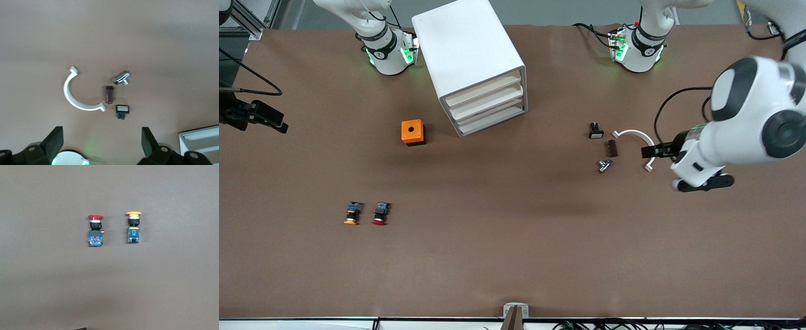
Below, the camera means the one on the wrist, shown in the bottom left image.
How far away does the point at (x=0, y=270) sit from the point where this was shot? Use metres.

It's about 0.634 metres away.

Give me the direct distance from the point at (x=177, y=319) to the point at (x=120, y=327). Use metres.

Around 0.167 metres, point to point.

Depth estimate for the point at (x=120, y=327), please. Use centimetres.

The depth is 61.6 centimetres.

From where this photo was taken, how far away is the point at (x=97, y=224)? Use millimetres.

I'd say 579 millimetres.

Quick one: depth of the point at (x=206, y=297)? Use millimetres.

The camera is 589 millimetres from the point at (x=206, y=297).

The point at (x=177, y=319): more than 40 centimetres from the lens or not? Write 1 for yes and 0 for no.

1

